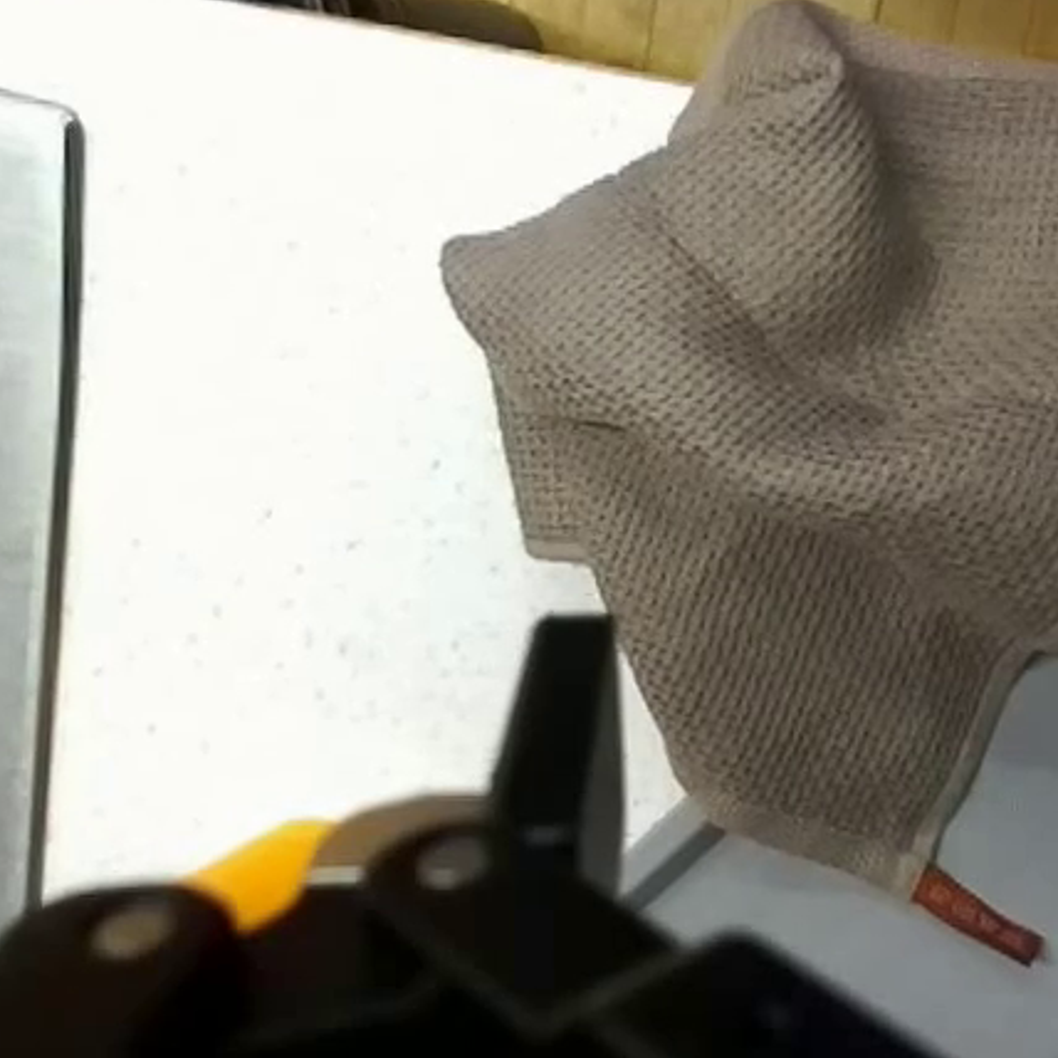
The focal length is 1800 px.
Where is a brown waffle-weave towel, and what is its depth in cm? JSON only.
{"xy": [856, 337], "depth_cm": 53.2}
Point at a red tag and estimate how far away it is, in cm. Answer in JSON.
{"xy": [943, 893], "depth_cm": 59.2}
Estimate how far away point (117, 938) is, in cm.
10.7
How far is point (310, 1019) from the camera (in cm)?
10.7
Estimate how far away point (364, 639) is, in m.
0.618
